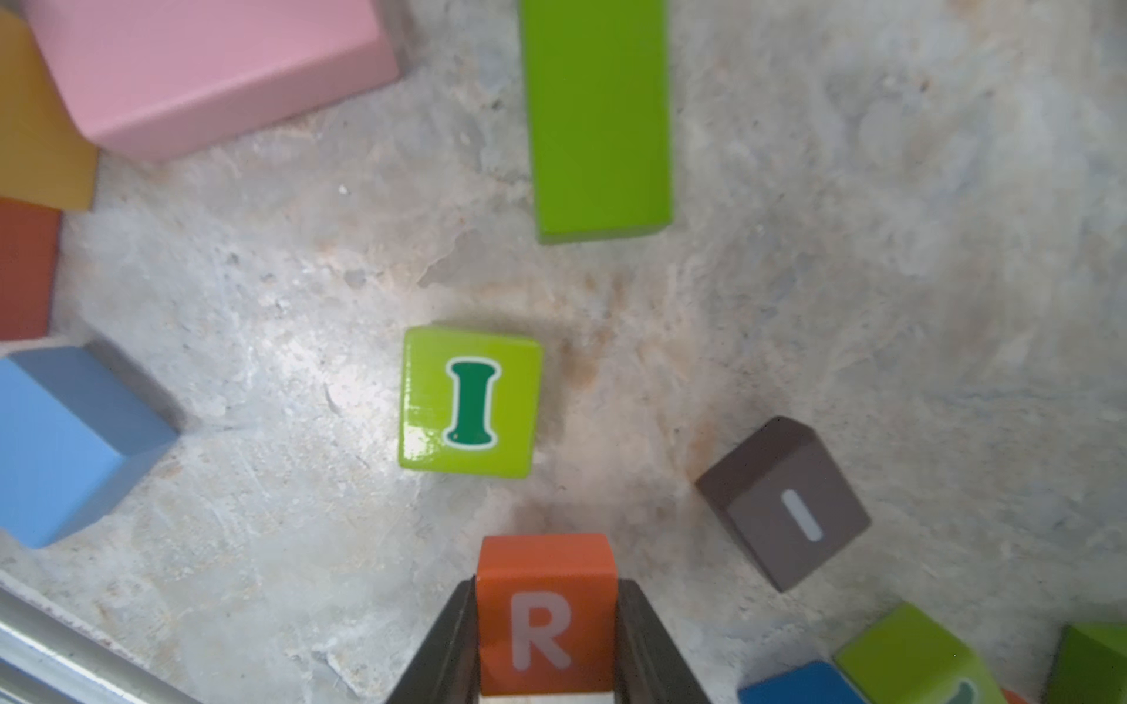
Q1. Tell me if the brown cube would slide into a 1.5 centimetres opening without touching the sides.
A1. no

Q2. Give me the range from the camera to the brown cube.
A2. The camera is 9.7 centimetres from the brown cube.

